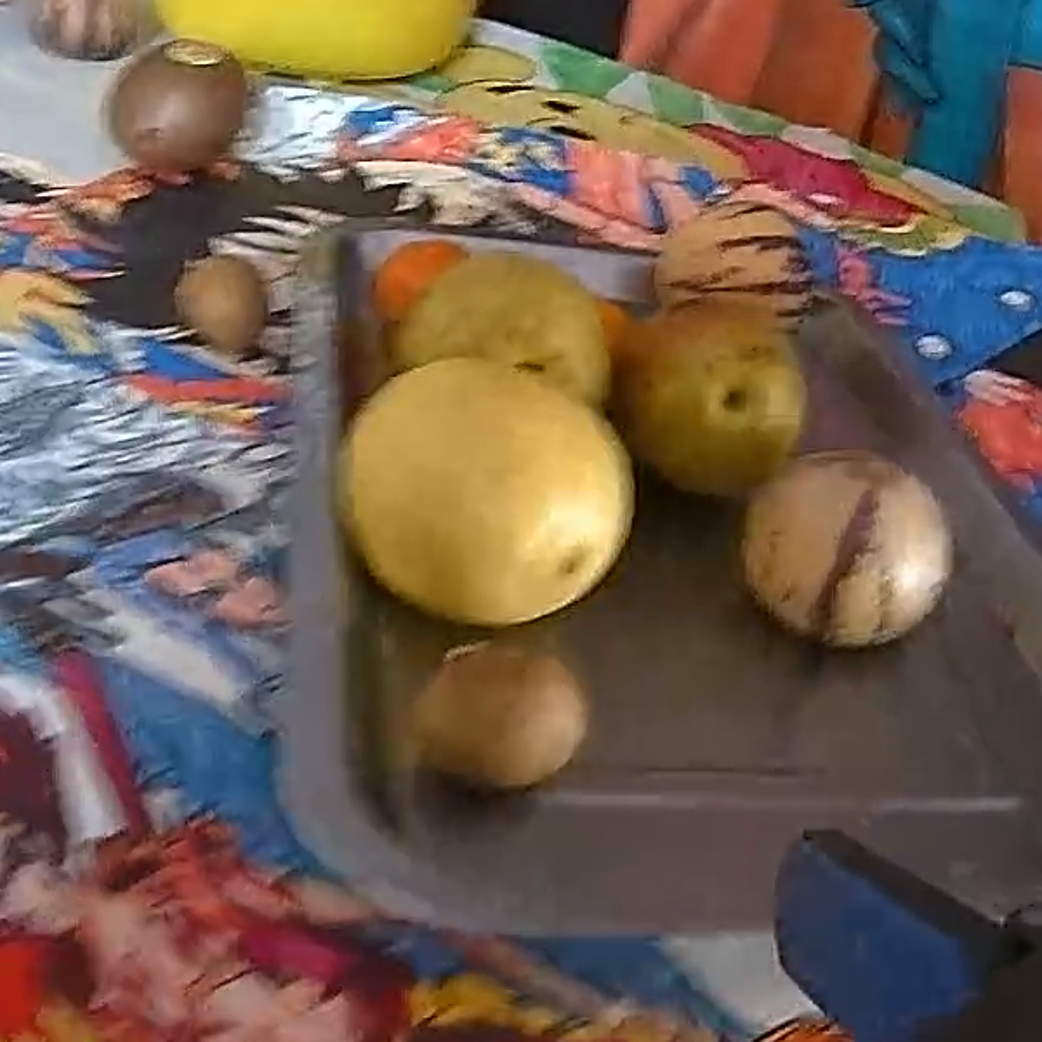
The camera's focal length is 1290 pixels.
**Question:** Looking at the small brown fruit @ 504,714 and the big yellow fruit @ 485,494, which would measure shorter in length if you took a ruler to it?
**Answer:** The small brown fruit

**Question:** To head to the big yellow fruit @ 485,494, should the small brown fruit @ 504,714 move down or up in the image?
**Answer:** Up

